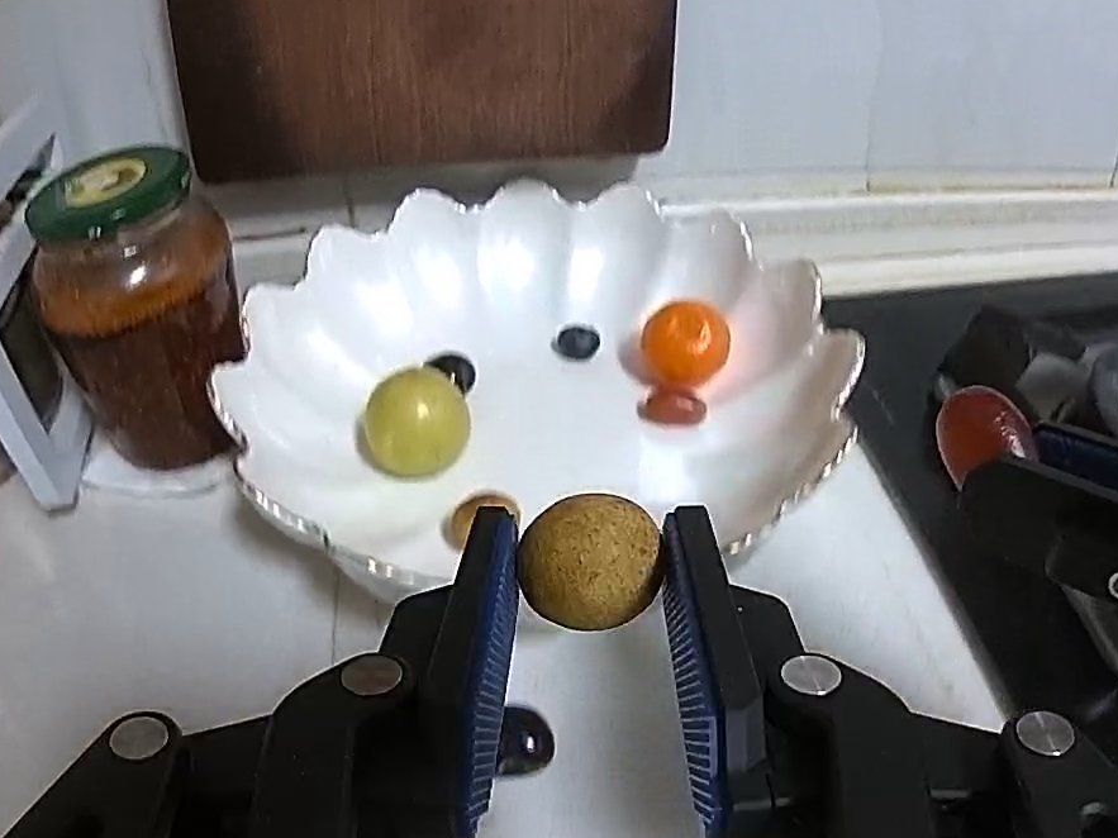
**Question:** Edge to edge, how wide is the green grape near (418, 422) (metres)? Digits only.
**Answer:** 0.05

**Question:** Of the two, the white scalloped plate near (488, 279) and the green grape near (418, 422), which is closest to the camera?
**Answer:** green grape

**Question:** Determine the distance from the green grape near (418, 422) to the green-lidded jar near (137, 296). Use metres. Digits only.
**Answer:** 0.13

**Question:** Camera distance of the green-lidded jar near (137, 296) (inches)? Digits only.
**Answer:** 11

